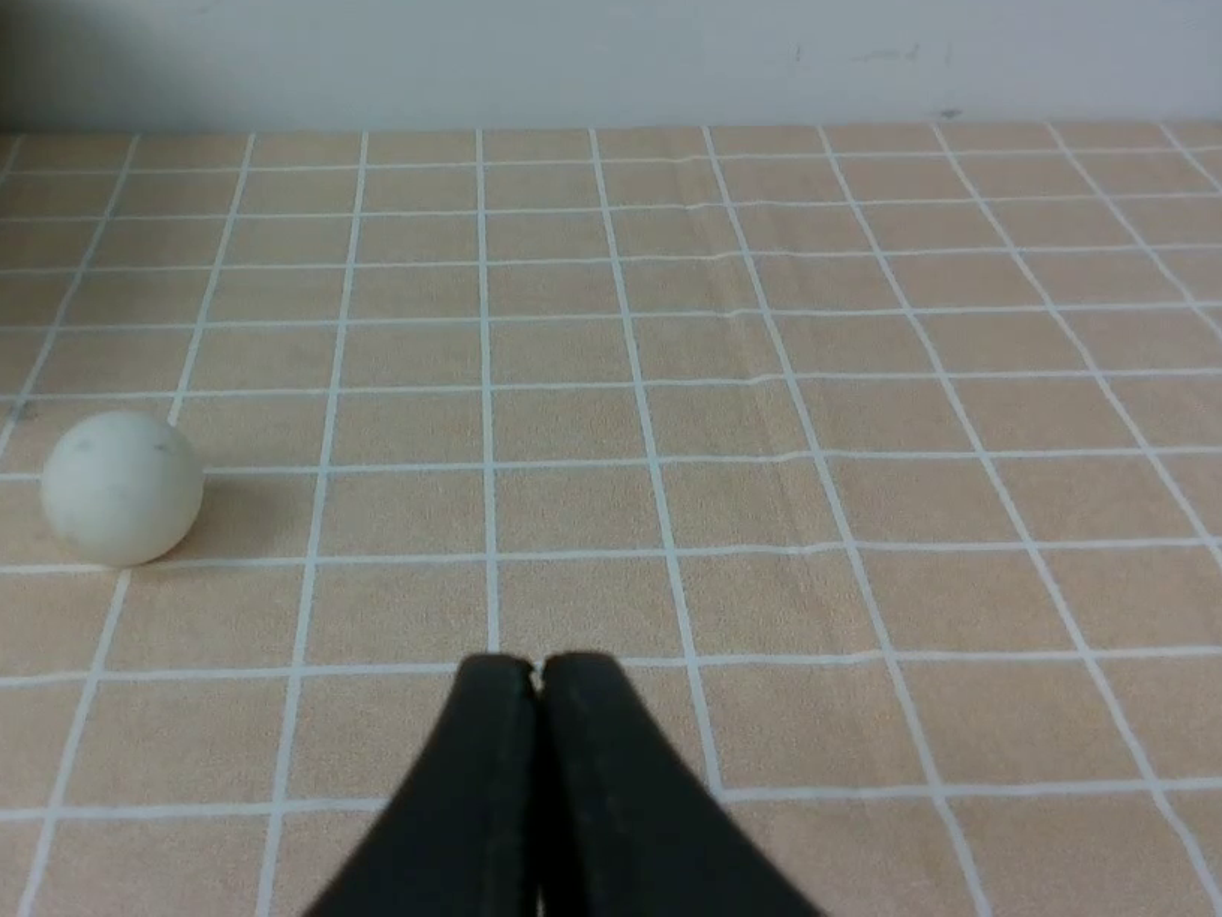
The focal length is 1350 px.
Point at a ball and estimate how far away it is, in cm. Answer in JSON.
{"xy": [122, 484], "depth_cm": 33.6}
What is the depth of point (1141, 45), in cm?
56.8
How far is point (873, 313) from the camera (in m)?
0.460
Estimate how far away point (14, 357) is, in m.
0.440
